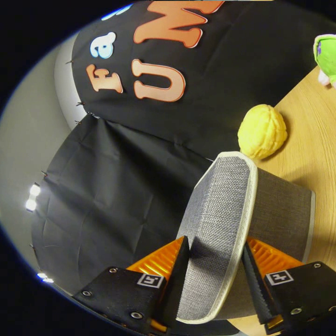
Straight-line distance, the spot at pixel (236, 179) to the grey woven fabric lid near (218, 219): 4.6 cm.
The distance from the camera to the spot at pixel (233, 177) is 13.5 cm.
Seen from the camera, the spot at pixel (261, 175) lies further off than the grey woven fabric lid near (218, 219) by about 2.4 cm.
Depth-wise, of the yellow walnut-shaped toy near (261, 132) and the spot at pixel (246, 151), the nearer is the yellow walnut-shaped toy near (261, 132).
